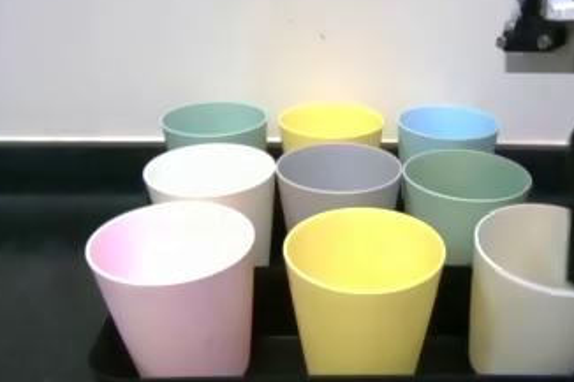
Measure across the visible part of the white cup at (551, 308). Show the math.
Real size ~ 8.8 cm
Edge pixels: (551, 205), (551, 374)
Apparent size = 374 - 205 = 169 px
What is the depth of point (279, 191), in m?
0.380
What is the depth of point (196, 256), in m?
0.304
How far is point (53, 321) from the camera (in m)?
0.372
